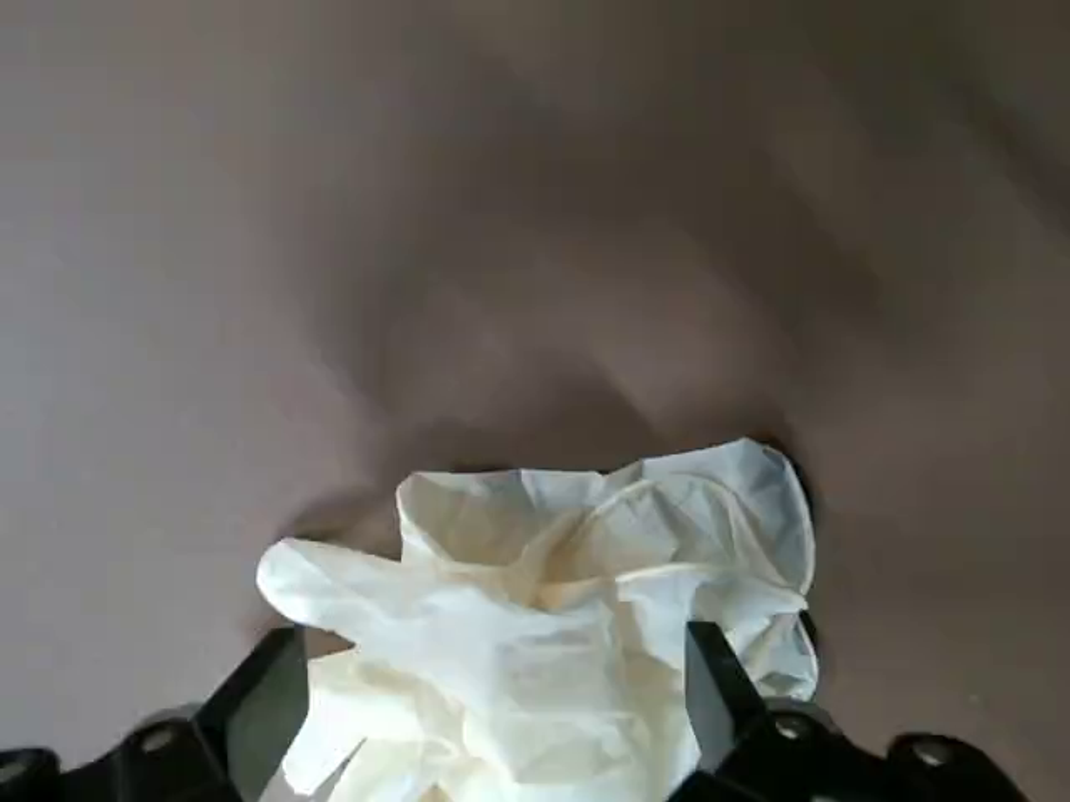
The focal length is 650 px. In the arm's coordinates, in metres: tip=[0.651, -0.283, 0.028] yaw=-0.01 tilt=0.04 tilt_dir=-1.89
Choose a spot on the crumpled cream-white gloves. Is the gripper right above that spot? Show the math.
Crumpled cream-white gloves: pixel (552, 635)
Spot straight below the gripper: (501, 630)
Offset right in the picture ≈ 0.012 m
Offset up in the picture ≈ 0.000 m
Picture right, in the arm's axes = (cos(yaw), sin(yaw)) = (cos(-0.01), sin(-0.01)) = (1.000, -0.010)
Picture up, in the arm's axes = (-sin(yaw), cos(yaw)) = (0.010, 1.000)
Move = offset right · picture right + offset up · picture up = 0.012 · (1.000, -0.010) + 0.000 · (0.010, 1.000) = (0.012, 0.000) m
New position = tip + move = (0.651, -0.283) + (0.012, 0.000) = (0.663, -0.283) m
Length of the move = √(0.012² + 0.000²) = 0.012 m
Lined up (within 0.02 m)? 0.012 < 0.02, so yes
